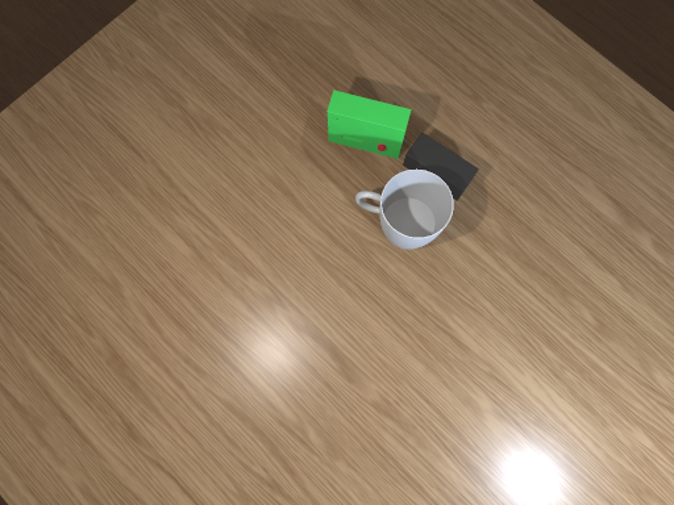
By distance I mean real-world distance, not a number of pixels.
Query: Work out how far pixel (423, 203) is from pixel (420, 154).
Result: 7.5 centimetres.
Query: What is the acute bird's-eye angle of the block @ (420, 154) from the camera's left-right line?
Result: 36°.
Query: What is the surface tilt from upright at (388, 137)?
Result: 0°.
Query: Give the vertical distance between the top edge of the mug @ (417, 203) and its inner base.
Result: 9.3 centimetres.
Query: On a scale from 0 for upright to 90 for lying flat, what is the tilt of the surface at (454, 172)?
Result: 90°.
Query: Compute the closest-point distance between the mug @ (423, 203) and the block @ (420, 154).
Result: 2.6 centimetres.
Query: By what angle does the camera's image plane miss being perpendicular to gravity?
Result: 13°.
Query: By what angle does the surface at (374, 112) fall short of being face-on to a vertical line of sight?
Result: 0°.
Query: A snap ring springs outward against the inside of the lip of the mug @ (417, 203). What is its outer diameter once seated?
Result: 9.5 centimetres.
